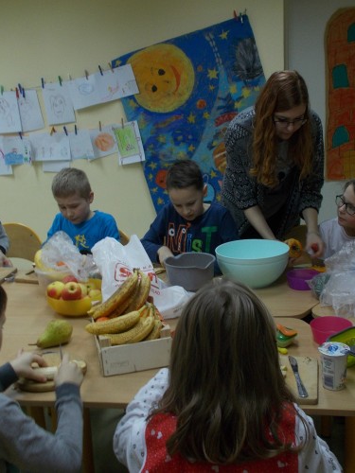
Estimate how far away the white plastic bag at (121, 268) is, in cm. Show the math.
Opposite edges: (99, 241), (172, 318)
Actual size across the line of sight ≈ 36.2 cm
Size in pixels = √((172 − 99)² + (318 − 241)²) = 106 px
Focal length ≈ 510 px
Distance from the camera = focal length × actual size ÷ size in pixels = 510 × 36.2 ÷ 106 = 174.2 cm
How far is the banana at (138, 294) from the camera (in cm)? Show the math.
Opposite edges: (147, 273), (133, 311)
Actual size across the line of sight ≈ 12.1 cm
Size in pixels = √((147 − 133)² + (311 − 273)²) = 40 px
Distance from the camera = focal length × actual size ÷ size in pixels = 510 × 12.1 ÷ 40 = 154.3 cm
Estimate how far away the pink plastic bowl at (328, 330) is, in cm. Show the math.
Opposite edges: (314, 341), (349, 320)
Actual size across the line of sight ≈ 12.3 cm
Size in pixels = √((349 − 314)² + (341 − 320)²) = 41 px
Distance from the camera = focal length × actual size ÷ size in pixels = 510 × 12.3 ÷ 41 = 153.0 cm
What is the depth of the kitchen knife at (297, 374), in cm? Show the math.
Opposite edges: (291, 356), (304, 398)
Actual size across the line of sight ≈ 10.9 cm
Size in pixels = √((304 − 291)² + (398 − 356)²) = 44 px
Distance from the camera = focal length × actual size ÷ size in pixels = 510 × 10.9 ÷ 44 = 126.3 cm
